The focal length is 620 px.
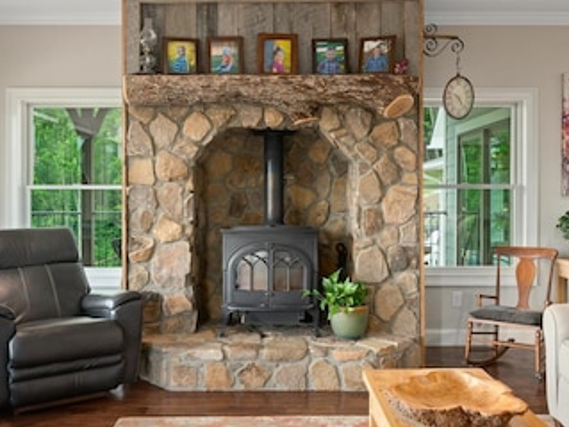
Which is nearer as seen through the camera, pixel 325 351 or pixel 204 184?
pixel 325 351

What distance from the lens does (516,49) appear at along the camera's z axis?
16.1 ft

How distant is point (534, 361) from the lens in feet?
15.1

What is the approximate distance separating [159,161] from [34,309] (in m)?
1.29

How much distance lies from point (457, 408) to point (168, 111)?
3.07m

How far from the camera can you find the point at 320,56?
4300mm

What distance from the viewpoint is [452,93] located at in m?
4.60

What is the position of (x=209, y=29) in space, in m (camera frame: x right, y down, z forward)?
(-0.53, -1.30, 4.37)

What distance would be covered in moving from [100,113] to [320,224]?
200 cm

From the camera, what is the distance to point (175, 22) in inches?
172

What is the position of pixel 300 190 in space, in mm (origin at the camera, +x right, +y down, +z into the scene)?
(132, -192, 5055)

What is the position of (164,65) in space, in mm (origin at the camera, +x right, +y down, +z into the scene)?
(-835, -1039, 4341)

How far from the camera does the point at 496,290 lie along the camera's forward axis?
4.92 m

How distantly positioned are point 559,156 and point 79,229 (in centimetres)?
394

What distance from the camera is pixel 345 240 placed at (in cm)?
495

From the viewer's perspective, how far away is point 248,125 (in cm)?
441

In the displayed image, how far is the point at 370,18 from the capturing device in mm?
4347

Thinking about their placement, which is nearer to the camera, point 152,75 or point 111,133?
point 152,75

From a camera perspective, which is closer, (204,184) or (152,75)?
(152,75)

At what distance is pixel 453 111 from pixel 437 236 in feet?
3.61

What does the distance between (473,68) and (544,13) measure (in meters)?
0.68
